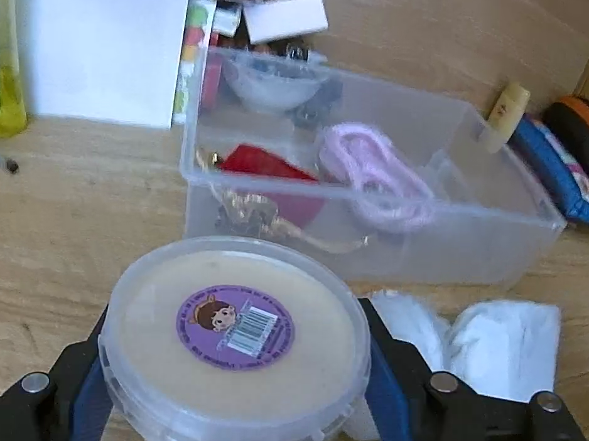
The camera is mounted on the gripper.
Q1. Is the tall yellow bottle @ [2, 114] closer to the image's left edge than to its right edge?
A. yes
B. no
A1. A

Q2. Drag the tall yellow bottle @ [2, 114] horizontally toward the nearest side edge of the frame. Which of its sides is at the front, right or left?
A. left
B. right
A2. A

